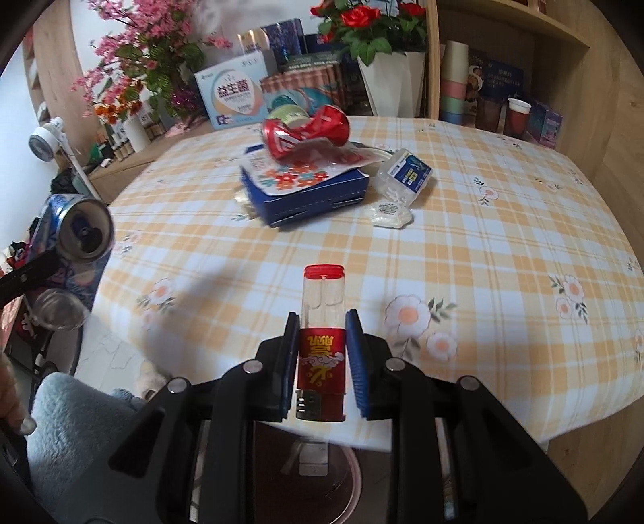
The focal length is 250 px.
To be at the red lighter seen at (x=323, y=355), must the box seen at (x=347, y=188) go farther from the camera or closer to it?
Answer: Closer.
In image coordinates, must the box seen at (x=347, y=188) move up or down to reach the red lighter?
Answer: Down.
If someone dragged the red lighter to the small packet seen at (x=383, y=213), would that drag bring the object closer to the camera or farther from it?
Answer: Farther.
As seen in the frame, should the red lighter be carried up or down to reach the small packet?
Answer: Up.
